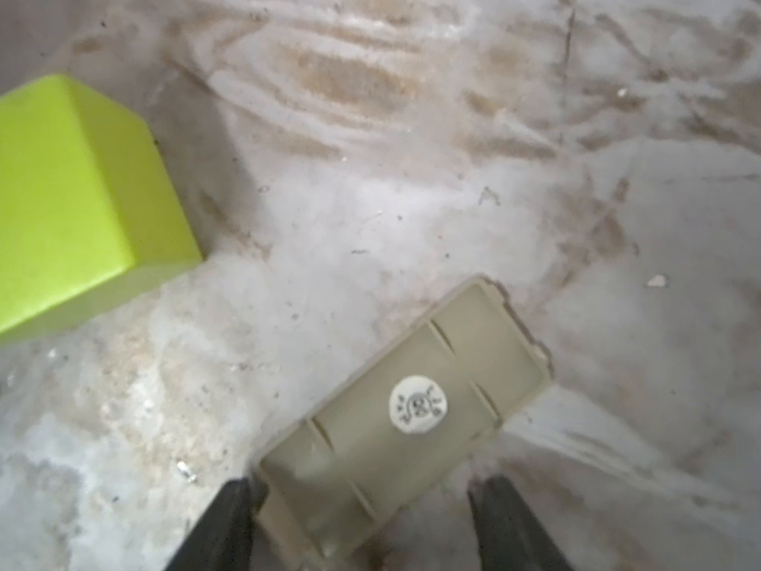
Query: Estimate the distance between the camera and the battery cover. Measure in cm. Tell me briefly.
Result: Looks like 10.0 cm.
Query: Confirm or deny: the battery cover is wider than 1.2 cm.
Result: yes
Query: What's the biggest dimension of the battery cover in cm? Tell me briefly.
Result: 6.2 cm or so.
